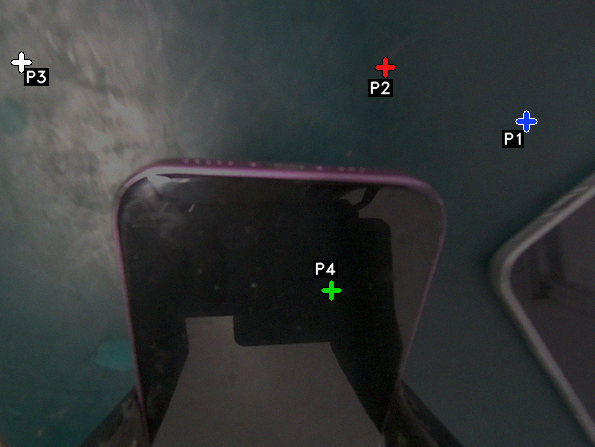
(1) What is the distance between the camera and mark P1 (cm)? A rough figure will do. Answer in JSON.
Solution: {"estimate_cm": 13}
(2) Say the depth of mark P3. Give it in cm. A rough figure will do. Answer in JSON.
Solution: {"estimate_cm": 9}
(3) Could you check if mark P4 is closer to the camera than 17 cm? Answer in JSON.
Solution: {"estimate": true}
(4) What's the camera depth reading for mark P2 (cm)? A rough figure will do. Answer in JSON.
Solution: {"estimate_cm": 11}
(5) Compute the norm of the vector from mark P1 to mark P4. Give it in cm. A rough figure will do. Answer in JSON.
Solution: {"estimate_cm": 11}
